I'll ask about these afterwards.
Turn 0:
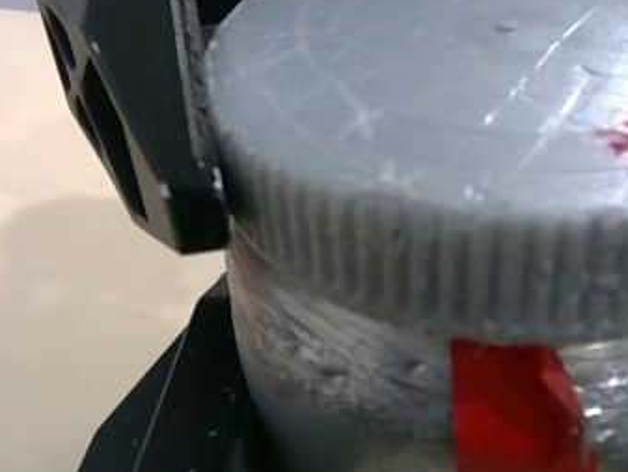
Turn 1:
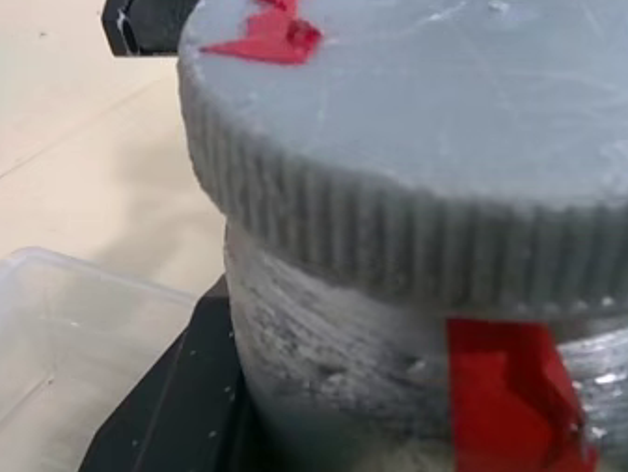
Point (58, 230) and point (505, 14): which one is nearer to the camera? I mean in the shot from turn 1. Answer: Point (505, 14) is closer.
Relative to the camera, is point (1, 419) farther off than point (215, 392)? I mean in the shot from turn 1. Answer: yes
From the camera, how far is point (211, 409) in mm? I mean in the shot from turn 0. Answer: Its depth is about 65 mm.
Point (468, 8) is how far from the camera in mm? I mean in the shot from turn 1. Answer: The camera is 61 mm from point (468, 8).
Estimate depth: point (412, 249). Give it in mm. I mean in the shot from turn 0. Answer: Around 52 mm.
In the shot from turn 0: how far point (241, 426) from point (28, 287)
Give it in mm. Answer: About 301 mm.
